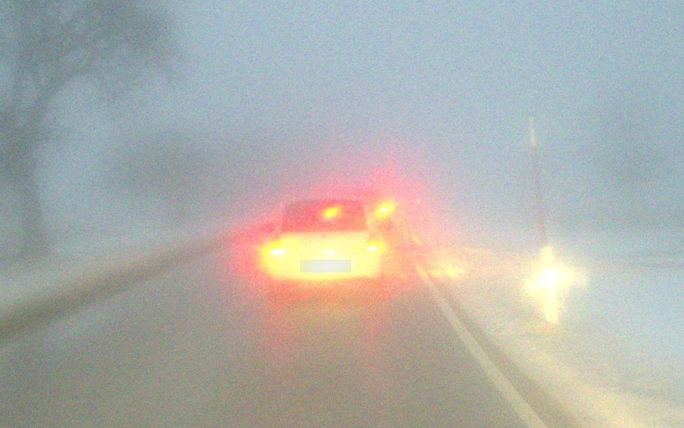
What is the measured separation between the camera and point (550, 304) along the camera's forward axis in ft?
62.1

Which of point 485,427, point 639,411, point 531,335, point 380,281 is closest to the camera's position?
point 485,427

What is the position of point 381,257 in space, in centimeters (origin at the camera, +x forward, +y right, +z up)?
(2394, 52, -58)

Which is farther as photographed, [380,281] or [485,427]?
[380,281]

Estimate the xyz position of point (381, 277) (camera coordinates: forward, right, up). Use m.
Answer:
(24.02, 0.52, -0.83)

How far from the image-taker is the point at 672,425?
11.6 m

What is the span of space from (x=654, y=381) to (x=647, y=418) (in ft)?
6.47

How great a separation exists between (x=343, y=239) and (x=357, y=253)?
0.26 metres

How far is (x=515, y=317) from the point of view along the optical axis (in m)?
20.8

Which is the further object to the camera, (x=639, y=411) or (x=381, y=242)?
(x=381, y=242)

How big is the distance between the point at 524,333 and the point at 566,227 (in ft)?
3.87

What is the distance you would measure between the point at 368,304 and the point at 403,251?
2.76 ft

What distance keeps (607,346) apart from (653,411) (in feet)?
15.3

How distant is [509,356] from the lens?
16.5m

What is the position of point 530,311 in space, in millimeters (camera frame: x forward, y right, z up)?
(18932, 1982, -1011)

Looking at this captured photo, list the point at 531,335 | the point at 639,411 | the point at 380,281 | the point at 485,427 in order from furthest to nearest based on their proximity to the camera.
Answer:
1. the point at 380,281
2. the point at 531,335
3. the point at 639,411
4. the point at 485,427

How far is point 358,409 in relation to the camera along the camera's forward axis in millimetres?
12785

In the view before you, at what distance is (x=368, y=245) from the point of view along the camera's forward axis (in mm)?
24042

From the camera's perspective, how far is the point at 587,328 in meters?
18.9

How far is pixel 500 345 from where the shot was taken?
18.2m

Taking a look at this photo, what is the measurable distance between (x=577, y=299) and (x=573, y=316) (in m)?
0.19

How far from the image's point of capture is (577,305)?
61.9ft
